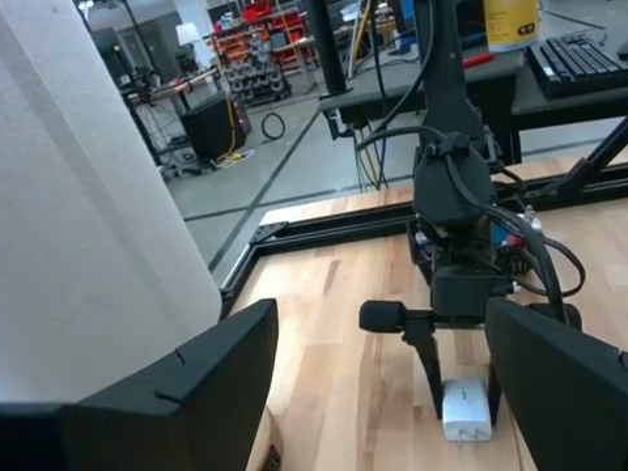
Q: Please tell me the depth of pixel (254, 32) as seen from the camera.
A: Depth: 537.3 centimeters.
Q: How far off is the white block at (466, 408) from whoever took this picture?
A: It's roughly 34.2 centimeters from the lens.
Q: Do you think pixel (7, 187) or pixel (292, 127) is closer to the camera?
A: Pixel (7, 187), I think.
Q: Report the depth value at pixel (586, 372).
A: It's roughly 6.5 centimeters from the lens.
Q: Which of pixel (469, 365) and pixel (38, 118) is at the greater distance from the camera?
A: I think pixel (469, 365).
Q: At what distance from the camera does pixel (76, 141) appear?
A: Estimated at 21.4 centimeters.
